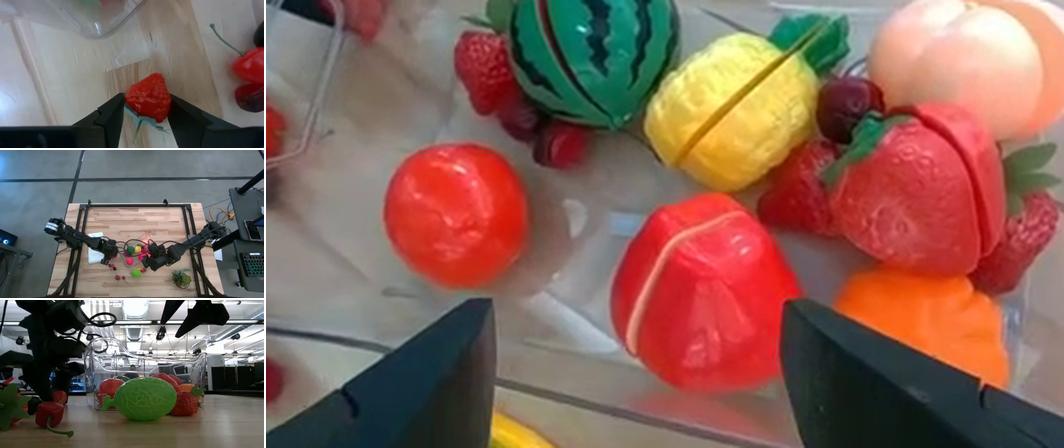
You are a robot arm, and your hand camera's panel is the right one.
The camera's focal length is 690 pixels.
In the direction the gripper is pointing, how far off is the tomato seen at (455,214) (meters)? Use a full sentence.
Depth-wise, along the approach, the tomato seen at (455,214) lies in front of the fingers by 0.133 meters.
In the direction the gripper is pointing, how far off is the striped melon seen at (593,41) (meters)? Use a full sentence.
Depth-wise, along the approach, the striped melon seen at (593,41) lies in front of the fingers by 0.146 meters.
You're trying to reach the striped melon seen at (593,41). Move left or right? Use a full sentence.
To bring the tool in line with the striped melon seen at (593,41), nudge it left.
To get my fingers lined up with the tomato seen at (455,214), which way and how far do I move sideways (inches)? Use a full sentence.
Laterally, the tomato seen at (455,214) lies away from the gripper tips by 2.3 inches left.
